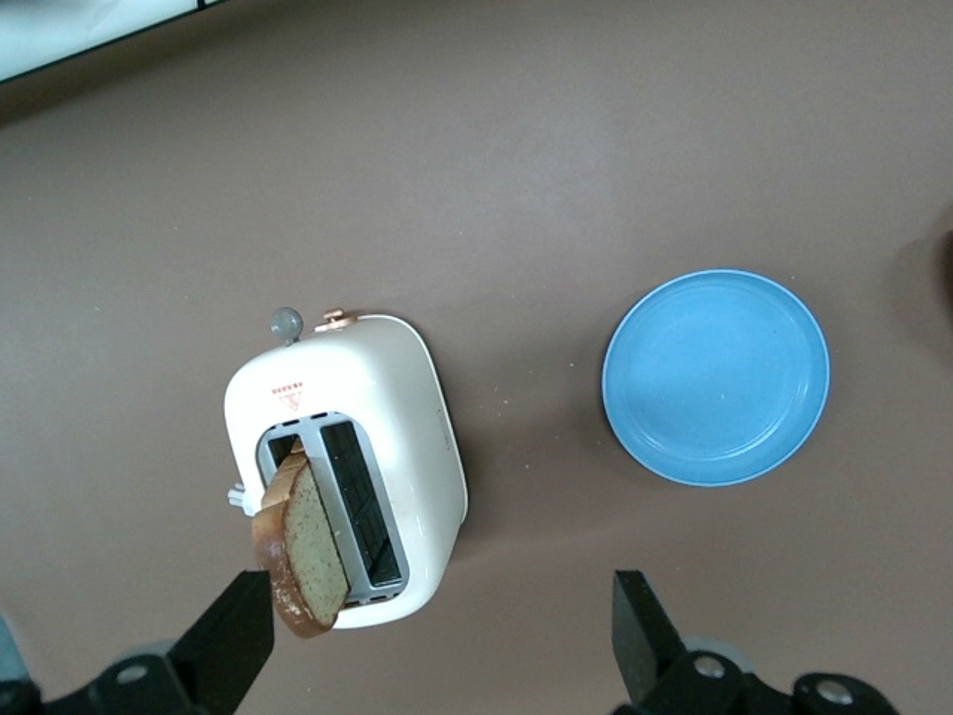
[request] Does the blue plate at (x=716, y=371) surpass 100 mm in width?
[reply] Yes
